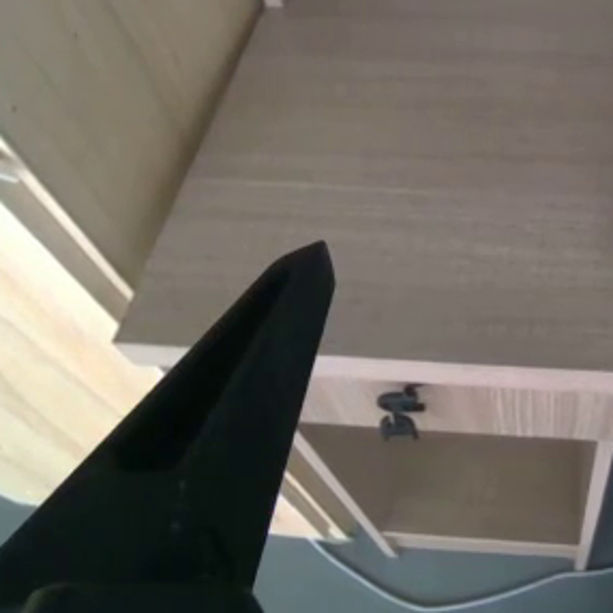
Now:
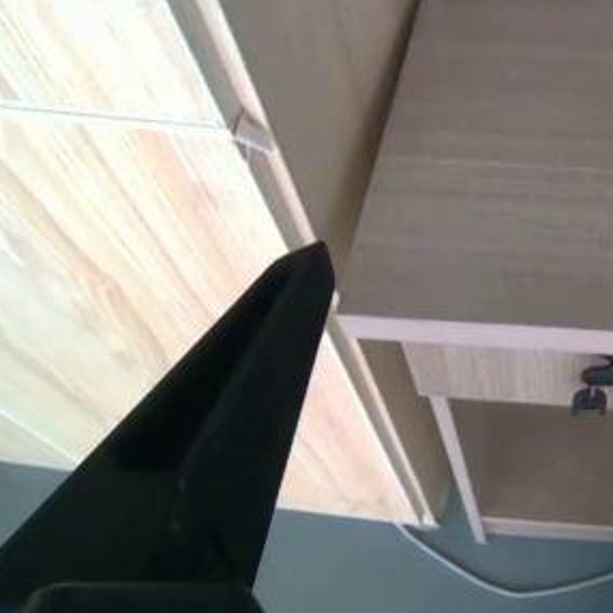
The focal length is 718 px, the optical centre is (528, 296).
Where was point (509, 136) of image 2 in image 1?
[322, 156]
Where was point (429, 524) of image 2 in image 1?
[341, 538]
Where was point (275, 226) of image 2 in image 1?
[49, 252]
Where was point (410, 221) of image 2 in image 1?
[204, 246]
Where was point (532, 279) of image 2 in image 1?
hidden
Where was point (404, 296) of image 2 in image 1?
[183, 324]
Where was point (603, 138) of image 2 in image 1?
[418, 157]
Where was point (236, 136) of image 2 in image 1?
out of view
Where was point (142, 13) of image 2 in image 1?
out of view
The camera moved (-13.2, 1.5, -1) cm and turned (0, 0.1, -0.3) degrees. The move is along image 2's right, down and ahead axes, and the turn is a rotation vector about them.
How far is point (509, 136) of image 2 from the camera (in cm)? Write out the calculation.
Same point in image 1: (322, 156)
Lens distortion: small
With the camera's turn undone = (322, 156) rotated by (0, -0.1, 0.3) degrees = (321, 155)
Shift in x = 321 - 509 = -188 px
Pixels from centre = 321 - 528 = -207 px
Depth = (focal length · move right - pixels from centre · move ahead) / shift = (718 · (-13.2) - (-207) · (-1)) / (-188) = (-9477.6 - 207) / (-188) = -9684.6 / (-188) = 51.5 cm
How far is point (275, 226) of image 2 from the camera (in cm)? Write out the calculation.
Same point in image 1: (49, 252)
Lens distortion: small
With the camera's turn undone = (49, 252) rotated by (0, -0.1, 0.3) degrees = (47, 249)
Shift in x = 47 - 275 = -228 px
Pixels from centre = 47 - 528 = -481 px
Depth = (focal length · move right - pixels from centre · move ahead) / shift = (718 · (-13.2) - (-481) · (-1)) / (-228) = (-9477.6 - 481) / (-228) = -9958.6 / (-228) = 43.7 cm
